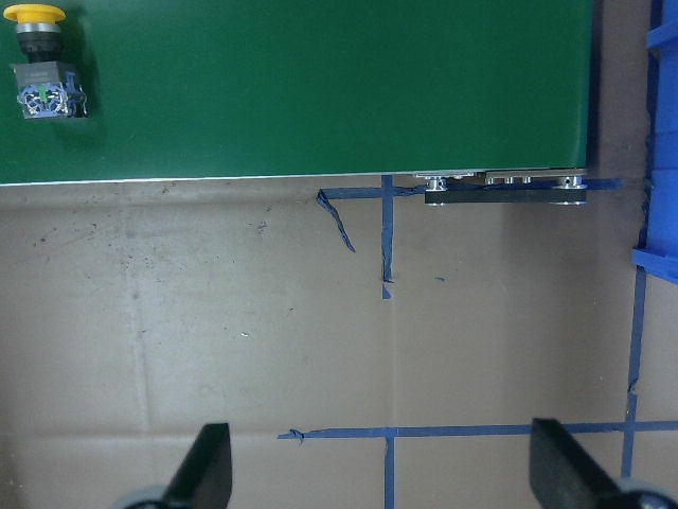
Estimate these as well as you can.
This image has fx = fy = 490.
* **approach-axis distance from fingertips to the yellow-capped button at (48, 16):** 22.3 centimetres
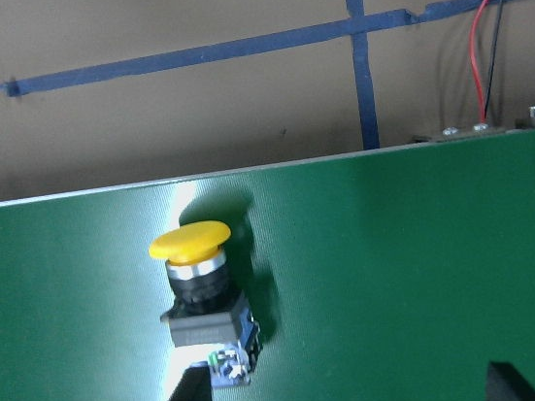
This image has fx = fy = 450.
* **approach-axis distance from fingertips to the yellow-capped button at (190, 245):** 5.5 centimetres
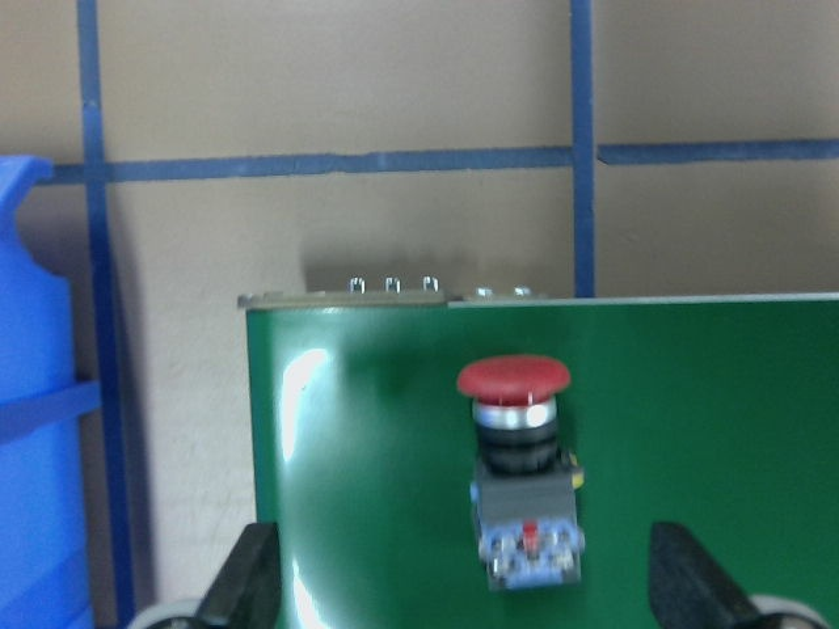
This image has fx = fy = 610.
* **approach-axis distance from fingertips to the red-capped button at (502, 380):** 7.2 centimetres
